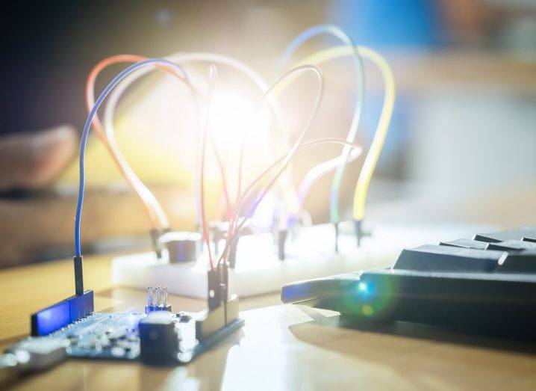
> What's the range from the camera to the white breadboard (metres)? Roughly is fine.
~0.31 m.
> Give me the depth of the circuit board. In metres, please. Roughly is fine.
~0.24 m.
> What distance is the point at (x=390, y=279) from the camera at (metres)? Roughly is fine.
~0.24 m.
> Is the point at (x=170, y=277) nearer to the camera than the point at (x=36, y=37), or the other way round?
The point at (x=170, y=277).
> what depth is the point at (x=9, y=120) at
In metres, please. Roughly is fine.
~0.39 m.
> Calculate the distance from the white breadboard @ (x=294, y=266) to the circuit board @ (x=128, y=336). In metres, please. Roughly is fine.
~0.09 m.
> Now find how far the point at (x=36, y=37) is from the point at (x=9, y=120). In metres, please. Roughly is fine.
~0.04 m.
